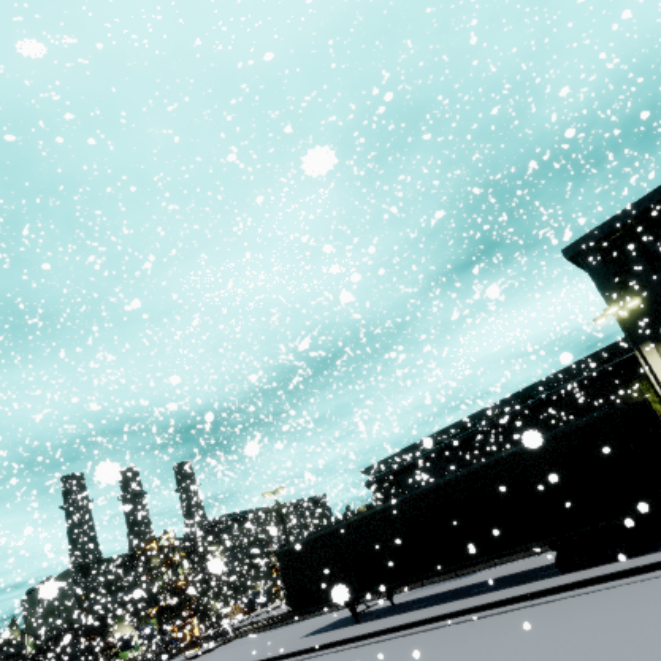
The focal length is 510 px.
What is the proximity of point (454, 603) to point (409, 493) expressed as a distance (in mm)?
3678

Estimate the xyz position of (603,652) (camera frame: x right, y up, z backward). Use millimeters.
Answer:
(4252, -5056, -7380)

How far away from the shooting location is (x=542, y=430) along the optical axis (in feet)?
115

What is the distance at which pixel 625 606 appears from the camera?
936 centimetres

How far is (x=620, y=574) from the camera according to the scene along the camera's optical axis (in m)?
11.4

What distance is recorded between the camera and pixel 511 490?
14604 mm

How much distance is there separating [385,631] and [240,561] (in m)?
67.4

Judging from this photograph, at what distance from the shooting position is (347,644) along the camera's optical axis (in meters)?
15.7

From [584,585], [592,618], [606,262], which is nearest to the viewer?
[592,618]

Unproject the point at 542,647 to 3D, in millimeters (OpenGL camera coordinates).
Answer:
(3872, -5823, -8640)

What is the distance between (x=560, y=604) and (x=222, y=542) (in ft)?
237

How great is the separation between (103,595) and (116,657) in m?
11.2

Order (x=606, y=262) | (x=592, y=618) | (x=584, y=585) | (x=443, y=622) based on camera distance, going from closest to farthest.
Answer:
(x=592, y=618)
(x=584, y=585)
(x=443, y=622)
(x=606, y=262)

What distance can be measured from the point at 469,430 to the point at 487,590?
3210 centimetres

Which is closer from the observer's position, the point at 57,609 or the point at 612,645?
the point at 612,645

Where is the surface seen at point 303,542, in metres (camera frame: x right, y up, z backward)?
(-1.12, -9.06, -20.45)

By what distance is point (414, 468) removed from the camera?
49866 millimetres

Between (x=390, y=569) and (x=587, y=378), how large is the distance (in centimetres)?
2942

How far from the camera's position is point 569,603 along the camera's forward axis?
36.6 feet

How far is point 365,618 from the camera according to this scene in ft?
62.0

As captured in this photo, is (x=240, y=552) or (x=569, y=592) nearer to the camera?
(x=569, y=592)

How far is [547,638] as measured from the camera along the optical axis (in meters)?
9.09

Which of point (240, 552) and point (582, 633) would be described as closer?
point (582, 633)
